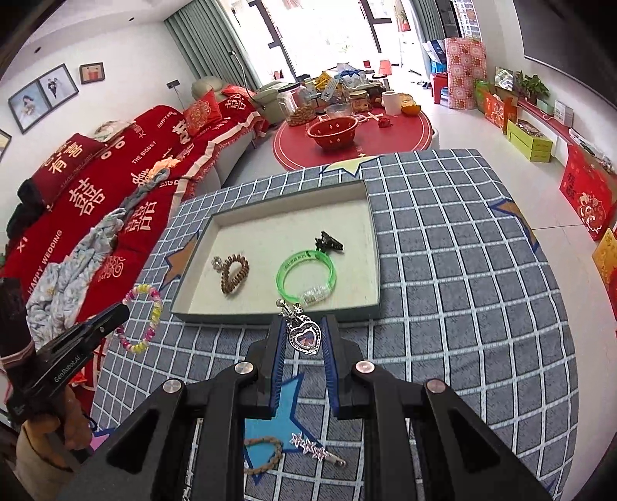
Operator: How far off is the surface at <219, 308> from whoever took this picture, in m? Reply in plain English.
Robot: From the lens, the surface at <219, 308> is about 0.321 m away.
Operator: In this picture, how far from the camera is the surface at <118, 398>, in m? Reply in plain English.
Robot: The surface at <118, 398> lies at roughly 0.279 m from the camera.
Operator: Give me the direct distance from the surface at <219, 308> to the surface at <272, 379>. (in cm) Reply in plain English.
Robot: The actual distance between the surface at <219, 308> and the surface at <272, 379> is close to 26.9 cm.
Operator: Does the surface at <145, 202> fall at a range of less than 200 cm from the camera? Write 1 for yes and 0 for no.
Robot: 1
